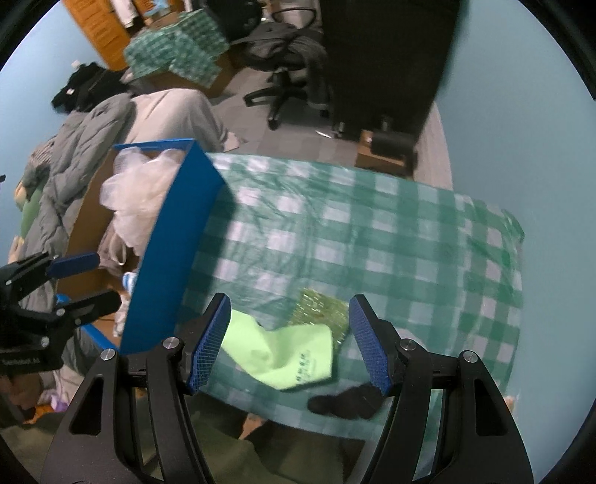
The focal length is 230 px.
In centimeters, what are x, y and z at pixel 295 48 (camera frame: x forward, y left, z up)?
(80.4, -3.1, 92.3)

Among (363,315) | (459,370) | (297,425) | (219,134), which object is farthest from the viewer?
(219,134)

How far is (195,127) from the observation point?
103.6 centimetres

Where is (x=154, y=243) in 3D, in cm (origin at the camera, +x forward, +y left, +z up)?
(24.1, 16.1, -0.2)

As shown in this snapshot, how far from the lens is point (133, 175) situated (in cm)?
24.7

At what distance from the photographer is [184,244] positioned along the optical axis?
12.03 inches

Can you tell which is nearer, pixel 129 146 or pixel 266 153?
pixel 129 146

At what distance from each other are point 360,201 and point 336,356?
221 mm

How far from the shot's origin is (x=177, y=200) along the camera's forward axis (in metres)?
0.27

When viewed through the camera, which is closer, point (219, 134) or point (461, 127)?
point (461, 127)

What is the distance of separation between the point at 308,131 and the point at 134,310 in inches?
51.30

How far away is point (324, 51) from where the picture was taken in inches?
33.64

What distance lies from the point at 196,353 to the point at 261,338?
218mm

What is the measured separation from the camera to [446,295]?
26.1 centimetres

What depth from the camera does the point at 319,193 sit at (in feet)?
1.11

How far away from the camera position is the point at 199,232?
33.8 cm

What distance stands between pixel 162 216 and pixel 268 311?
18.3 centimetres

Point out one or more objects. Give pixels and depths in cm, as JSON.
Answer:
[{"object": "blue-edged cardboard box", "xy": [171, 260], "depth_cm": 28.2}, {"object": "glittery green sponge", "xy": [324, 308], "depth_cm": 27.7}, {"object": "white bath loofah", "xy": [133, 200], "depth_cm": 24.3}, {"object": "green checked table", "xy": [373, 242], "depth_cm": 30.3}, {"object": "light green cloth", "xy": [286, 353], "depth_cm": 26.3}, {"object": "office chair", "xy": [290, 59], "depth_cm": 83.0}]
